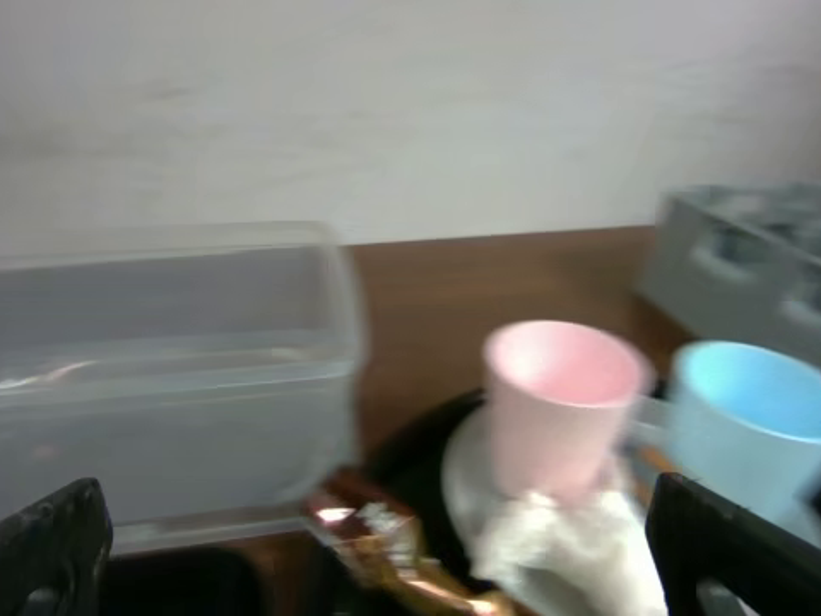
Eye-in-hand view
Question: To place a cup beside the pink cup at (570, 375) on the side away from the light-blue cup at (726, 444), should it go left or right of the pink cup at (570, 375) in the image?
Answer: left

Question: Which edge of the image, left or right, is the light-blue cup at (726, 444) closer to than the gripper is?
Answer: right

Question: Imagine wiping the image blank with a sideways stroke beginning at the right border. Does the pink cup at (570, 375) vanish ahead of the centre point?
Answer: yes

